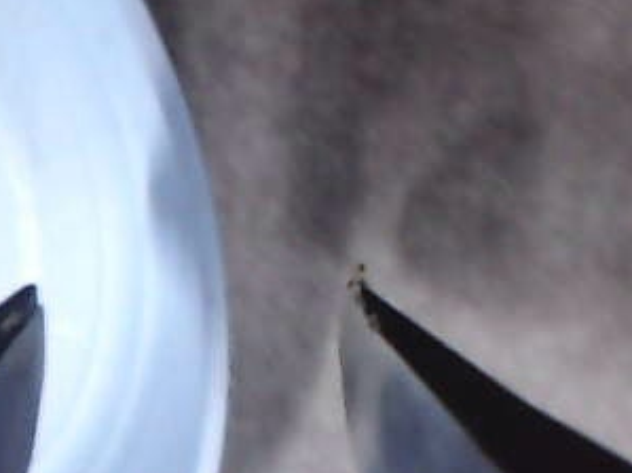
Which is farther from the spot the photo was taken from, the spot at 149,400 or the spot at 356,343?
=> the spot at 149,400
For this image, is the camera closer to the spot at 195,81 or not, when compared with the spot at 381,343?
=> no
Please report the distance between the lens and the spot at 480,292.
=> 146 millimeters
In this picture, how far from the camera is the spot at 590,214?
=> 138 millimeters
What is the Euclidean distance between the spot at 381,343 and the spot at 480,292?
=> 36 millimeters
